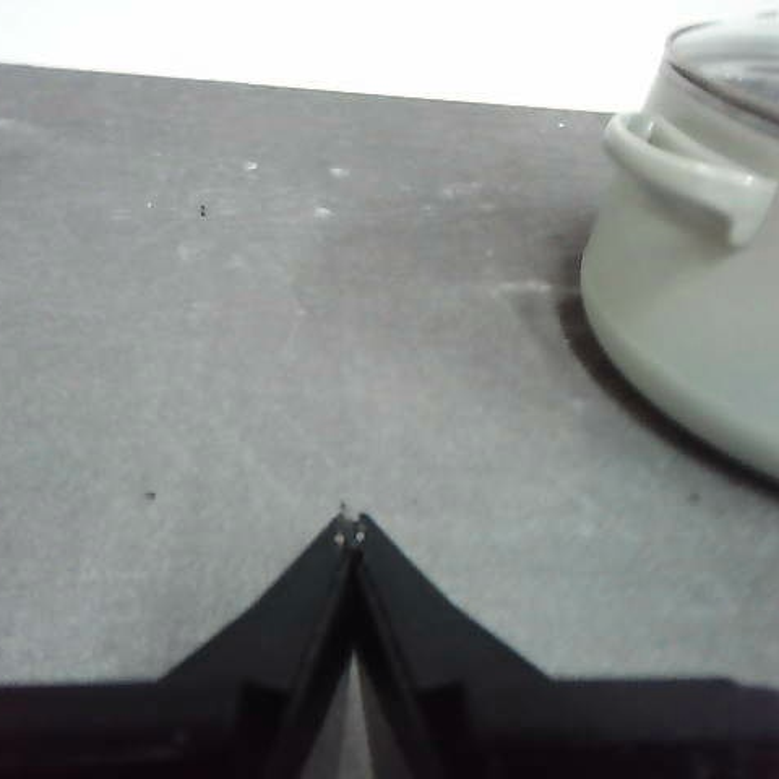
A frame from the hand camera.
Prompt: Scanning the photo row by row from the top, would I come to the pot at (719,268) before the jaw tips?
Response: Yes.

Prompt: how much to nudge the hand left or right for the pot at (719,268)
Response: 13.7 cm right.

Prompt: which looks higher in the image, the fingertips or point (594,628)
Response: The fingertips.

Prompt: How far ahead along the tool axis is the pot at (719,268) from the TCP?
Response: 15.9 cm.

